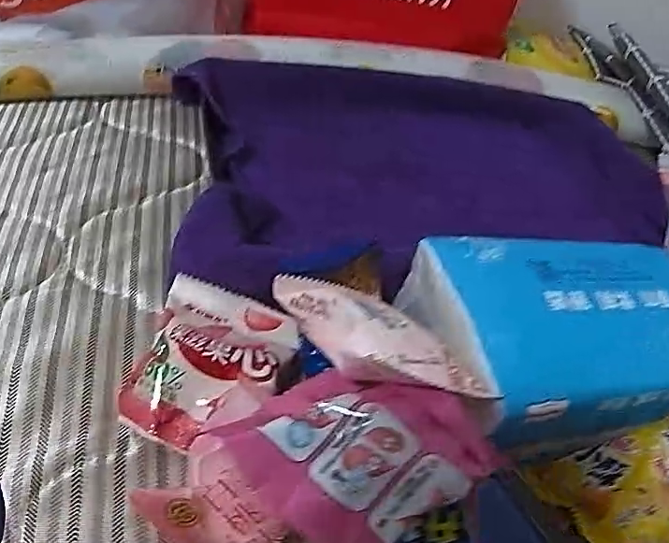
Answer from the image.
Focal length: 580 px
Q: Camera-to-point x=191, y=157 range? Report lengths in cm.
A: Approx. 34.0 cm.
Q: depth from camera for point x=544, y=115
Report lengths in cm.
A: Approx. 44.9 cm.
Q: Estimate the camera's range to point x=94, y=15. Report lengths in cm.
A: Approx. 35.7 cm.
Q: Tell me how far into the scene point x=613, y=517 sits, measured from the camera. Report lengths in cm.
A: Approx. 17.0 cm.
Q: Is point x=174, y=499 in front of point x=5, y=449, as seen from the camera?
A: Yes.
